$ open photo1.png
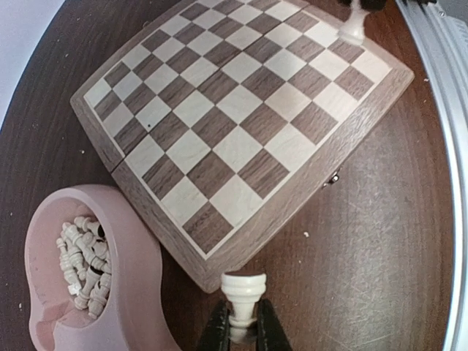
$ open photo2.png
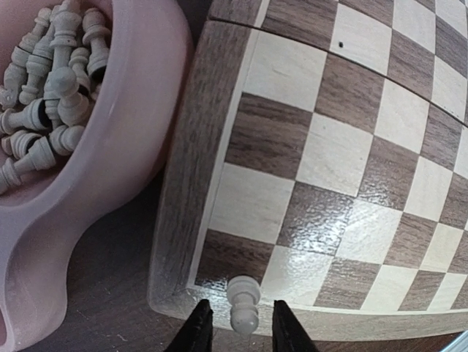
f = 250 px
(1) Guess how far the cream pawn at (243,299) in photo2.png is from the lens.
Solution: 9.5 centimetres
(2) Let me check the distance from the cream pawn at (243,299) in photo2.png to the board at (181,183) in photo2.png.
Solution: 5.5 centimetres
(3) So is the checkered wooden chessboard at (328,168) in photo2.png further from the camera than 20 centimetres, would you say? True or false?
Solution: False
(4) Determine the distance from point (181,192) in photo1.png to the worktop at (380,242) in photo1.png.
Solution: 17.7 centimetres
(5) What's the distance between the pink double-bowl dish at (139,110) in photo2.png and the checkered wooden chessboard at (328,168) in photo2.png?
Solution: 8.0 centimetres
